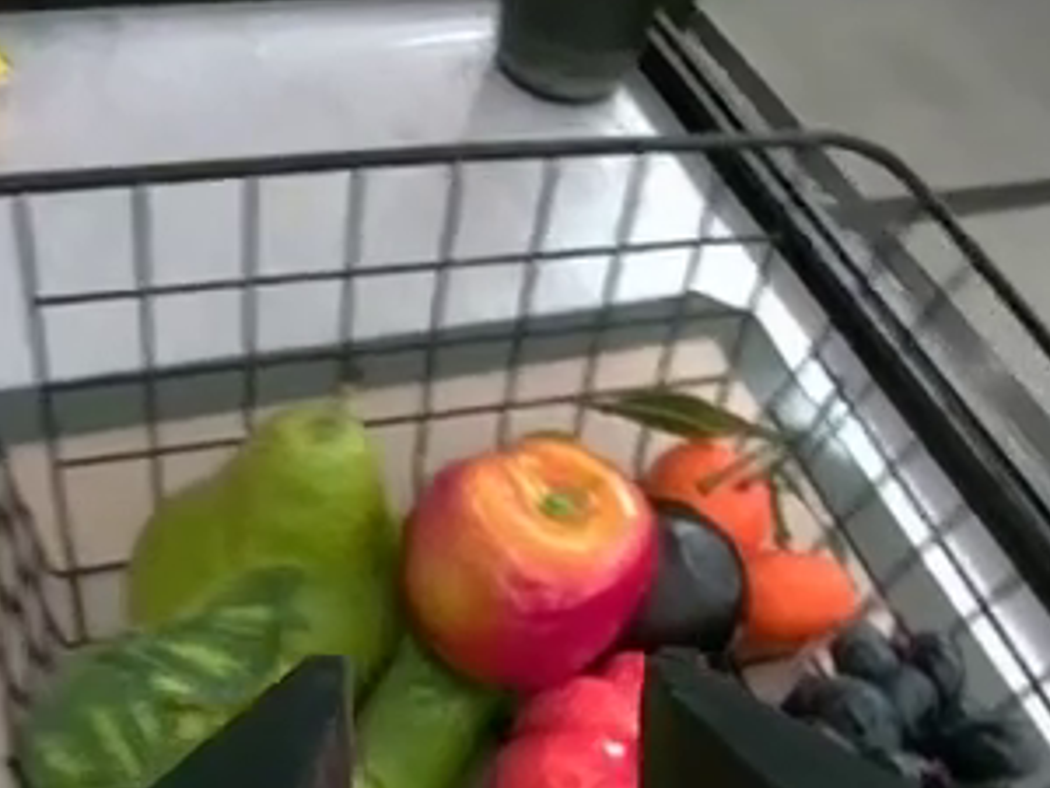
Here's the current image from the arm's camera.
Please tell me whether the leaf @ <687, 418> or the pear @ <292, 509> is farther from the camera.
the leaf

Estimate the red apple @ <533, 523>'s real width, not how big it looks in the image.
5.9 centimetres

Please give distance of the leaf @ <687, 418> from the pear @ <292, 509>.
15.0 centimetres

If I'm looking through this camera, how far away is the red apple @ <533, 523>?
27.5 centimetres

